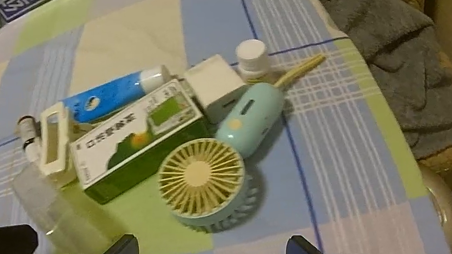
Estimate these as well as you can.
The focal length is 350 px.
[request] Is it false that the bottle at (253, 61) is bigger than the fan at (202, 178) in real life?
[reply] yes
[request] Would placing the bottle at (253, 61) require less free space than placing the fan at (202, 178)?
[reply] yes
[request] A horizontal line sweeps down the photo from the top edge. Which of the fan at (202, 178) or the bottle at (253, 61) does it touch first?
[reply] the bottle
